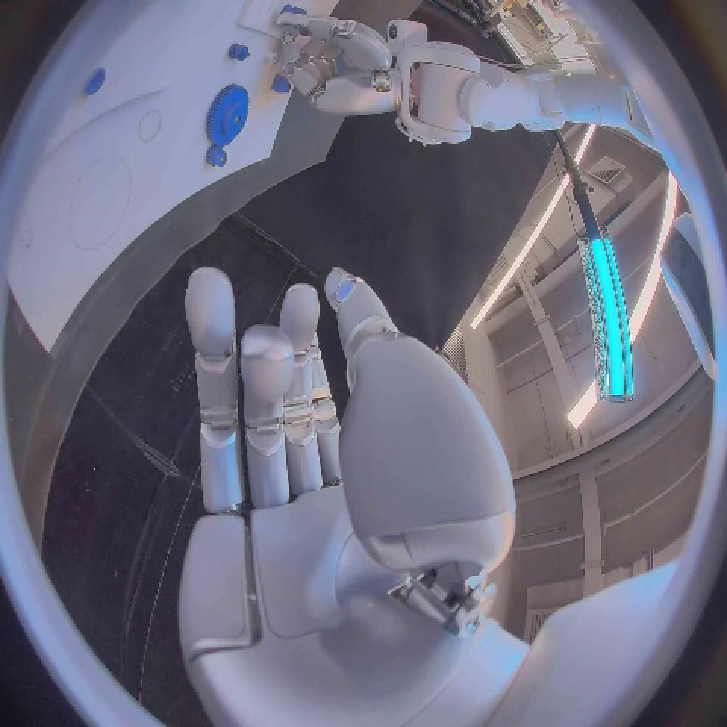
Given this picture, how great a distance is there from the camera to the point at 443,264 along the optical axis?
3.522ft

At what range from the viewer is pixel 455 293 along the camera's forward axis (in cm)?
118.7

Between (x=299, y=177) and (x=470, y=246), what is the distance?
980 millimetres

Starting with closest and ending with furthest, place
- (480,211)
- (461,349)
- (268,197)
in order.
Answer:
(268,197), (480,211), (461,349)

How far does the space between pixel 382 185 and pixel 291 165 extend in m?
0.556

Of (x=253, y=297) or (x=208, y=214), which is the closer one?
(x=208, y=214)

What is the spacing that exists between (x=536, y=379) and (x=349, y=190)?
290.1 centimetres

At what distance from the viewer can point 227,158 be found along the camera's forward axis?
191mm

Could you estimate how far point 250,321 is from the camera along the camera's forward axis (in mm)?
712

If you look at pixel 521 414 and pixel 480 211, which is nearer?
pixel 480 211

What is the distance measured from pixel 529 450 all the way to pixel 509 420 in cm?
45.9

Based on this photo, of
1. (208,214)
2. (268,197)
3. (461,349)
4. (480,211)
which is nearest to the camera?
(208,214)

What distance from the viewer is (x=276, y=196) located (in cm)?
73.1

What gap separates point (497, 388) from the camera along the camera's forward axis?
7.488ft

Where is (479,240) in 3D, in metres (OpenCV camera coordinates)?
(0.740, -0.592, 1.024)

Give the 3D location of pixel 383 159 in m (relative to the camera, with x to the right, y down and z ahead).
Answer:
(0.121, -0.728, 0.743)

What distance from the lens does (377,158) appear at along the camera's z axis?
731 millimetres

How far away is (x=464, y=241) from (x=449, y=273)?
180 millimetres

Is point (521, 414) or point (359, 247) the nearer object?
point (359, 247)

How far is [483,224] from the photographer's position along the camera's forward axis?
3.205ft

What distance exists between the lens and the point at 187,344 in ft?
1.922

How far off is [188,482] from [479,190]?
1676 mm

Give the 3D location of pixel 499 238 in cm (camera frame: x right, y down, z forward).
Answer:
(90.8, -63.4, 103.0)
